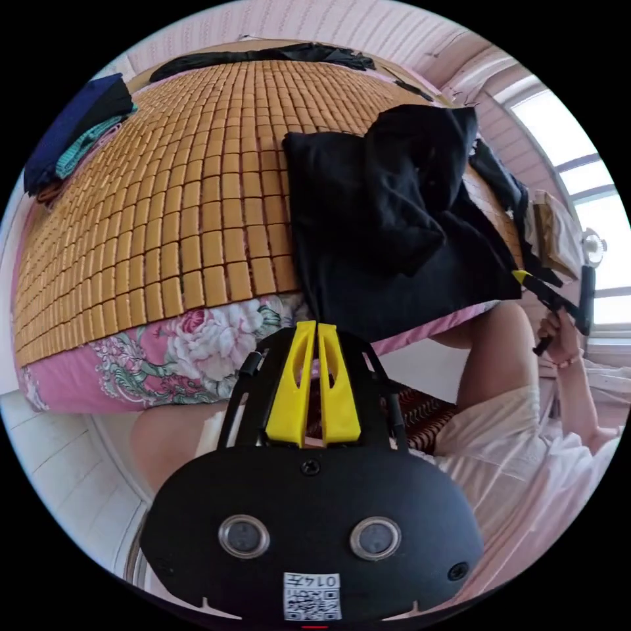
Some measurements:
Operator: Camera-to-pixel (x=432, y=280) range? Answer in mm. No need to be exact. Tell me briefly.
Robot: Roughly 244 mm.
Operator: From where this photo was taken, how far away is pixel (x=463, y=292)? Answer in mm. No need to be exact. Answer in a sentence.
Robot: It's roughly 264 mm from the lens.
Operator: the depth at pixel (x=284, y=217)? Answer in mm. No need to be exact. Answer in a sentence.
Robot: The depth is 197 mm.
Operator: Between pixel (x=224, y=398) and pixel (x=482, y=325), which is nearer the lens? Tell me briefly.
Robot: Looks like pixel (x=224, y=398).
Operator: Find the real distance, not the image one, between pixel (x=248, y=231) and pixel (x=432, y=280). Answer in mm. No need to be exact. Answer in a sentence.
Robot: I get 261 mm.
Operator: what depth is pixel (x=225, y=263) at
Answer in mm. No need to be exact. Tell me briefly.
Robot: Maybe 174 mm.
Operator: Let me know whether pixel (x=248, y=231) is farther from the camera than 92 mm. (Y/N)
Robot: Y
